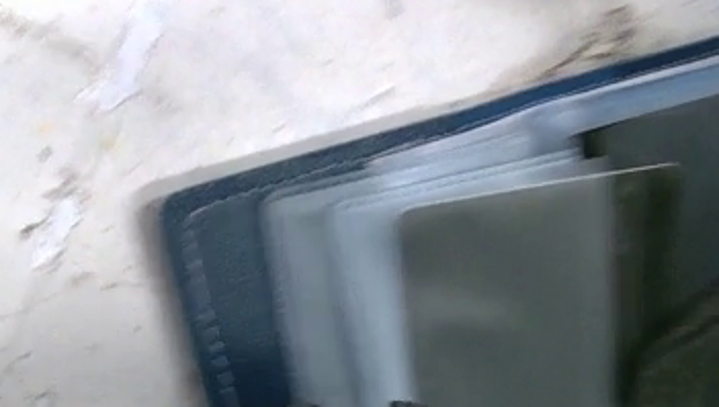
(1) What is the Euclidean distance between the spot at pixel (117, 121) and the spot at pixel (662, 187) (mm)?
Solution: Looks like 100 mm.
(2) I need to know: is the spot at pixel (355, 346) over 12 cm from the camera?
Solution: yes
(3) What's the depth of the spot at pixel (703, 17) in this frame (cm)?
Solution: 20.5 cm or so.
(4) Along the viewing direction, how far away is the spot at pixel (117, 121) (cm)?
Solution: Depth: 14.6 cm.
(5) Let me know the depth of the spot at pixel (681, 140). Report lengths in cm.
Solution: About 19.8 cm from the camera.
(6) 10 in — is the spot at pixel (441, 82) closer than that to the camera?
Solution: yes
